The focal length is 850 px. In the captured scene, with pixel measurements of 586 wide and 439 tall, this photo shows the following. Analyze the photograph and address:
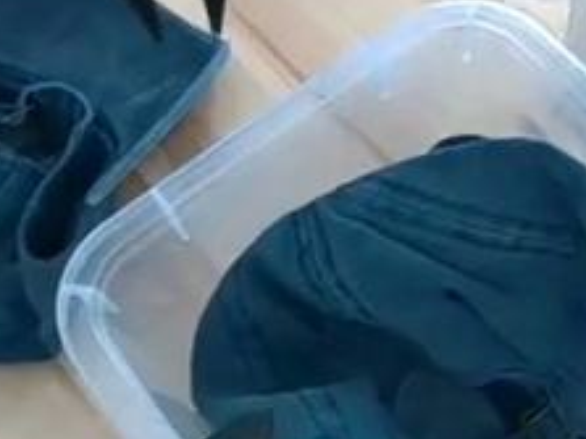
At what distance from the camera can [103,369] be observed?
26.7 cm

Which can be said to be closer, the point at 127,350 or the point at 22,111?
the point at 127,350

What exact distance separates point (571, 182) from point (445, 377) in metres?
0.081

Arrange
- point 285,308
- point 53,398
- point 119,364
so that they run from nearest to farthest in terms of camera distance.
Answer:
point 119,364 → point 285,308 → point 53,398

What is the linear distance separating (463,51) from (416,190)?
5.7 centimetres

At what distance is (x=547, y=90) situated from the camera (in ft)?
0.956

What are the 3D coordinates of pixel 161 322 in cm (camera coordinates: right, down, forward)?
(-4.6, 3.7, 30.6)

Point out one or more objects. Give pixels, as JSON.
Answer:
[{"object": "clear bin", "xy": [106, 314]}]

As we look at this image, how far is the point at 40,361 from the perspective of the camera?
420mm

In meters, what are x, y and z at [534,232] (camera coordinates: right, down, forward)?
(0.080, 0.004, 0.279)

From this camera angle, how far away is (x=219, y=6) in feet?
1.344

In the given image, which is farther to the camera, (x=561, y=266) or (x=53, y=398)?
(x=53, y=398)

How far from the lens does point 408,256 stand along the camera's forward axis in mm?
293

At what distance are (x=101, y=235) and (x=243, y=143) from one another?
0.183 ft

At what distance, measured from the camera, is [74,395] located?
410 millimetres

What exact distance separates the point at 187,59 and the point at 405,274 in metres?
0.222

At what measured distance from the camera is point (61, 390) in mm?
412

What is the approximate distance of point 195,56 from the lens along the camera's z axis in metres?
0.467
